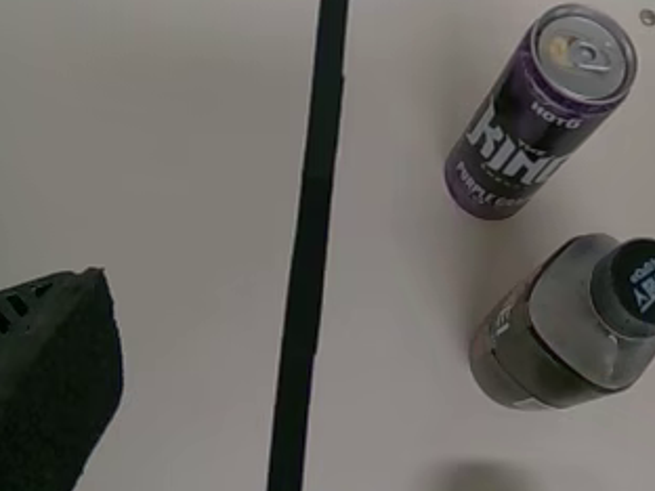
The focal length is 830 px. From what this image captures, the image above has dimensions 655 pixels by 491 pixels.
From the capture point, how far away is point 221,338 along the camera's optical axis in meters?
0.47

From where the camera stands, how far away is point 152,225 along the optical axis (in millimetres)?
481

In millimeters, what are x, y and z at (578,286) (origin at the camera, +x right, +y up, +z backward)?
(111, -18, -356)

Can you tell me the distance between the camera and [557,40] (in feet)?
1.24

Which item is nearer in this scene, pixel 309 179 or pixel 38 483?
pixel 38 483

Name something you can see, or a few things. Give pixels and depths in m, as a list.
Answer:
- bottle [542, 343]: 0.367 m
- black strip [301, 280]: 0.481 m

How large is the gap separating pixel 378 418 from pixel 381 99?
200 mm

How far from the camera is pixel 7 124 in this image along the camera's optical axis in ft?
1.61

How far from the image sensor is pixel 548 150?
1.341 ft

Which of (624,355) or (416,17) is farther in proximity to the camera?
(416,17)

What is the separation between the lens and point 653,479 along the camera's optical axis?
46.9 centimetres

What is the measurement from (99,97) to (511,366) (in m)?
0.28

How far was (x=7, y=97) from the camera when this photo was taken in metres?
0.49

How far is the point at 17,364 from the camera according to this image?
97 mm

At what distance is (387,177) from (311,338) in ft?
0.36

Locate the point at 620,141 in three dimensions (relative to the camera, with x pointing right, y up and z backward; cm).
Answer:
(20.0, 7.1, -54.1)

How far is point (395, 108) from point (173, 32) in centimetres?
14.3

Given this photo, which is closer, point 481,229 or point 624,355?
point 624,355
